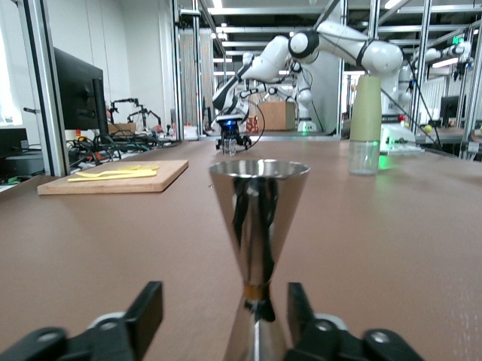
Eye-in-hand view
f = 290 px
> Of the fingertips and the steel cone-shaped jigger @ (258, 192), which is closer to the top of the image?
the steel cone-shaped jigger @ (258, 192)
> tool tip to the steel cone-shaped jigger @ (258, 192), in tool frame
0.017 meters right, then 0.062 meters up, then 0.036 meters back
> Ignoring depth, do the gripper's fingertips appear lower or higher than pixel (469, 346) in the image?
higher
